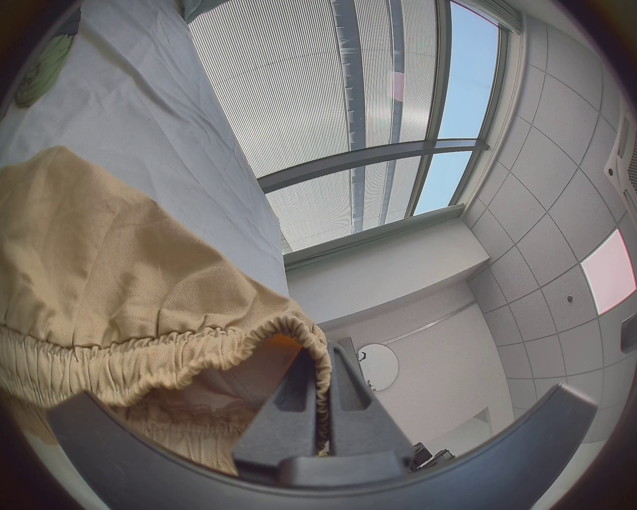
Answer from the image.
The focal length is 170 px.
Input: depth from camera for point (373,332)
(in m)
Output: 2.30 m
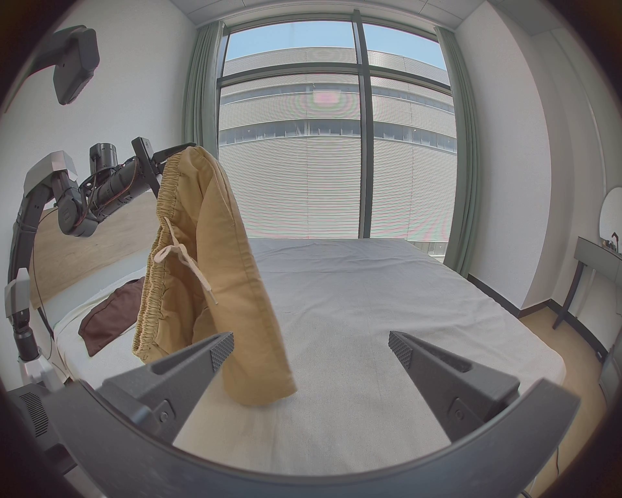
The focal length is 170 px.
Input: depth from camera for point (306,179)
(in m)
Output: 1.43 m
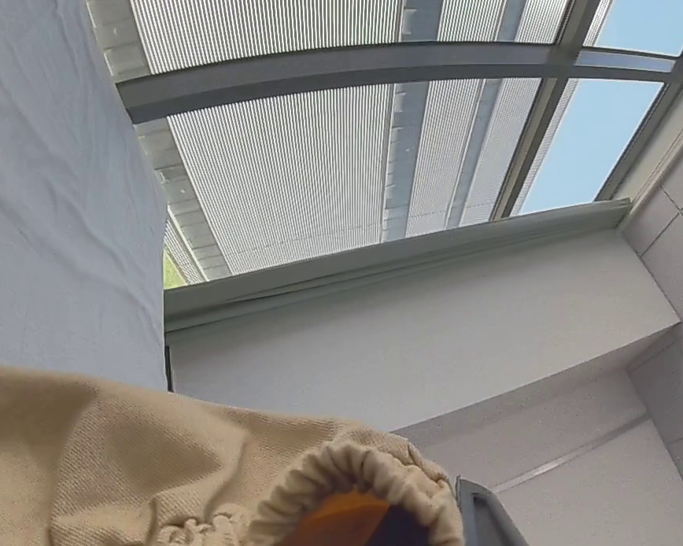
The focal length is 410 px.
Input: depth from camera for point (139,293)
(in m)
Output: 1.07 m
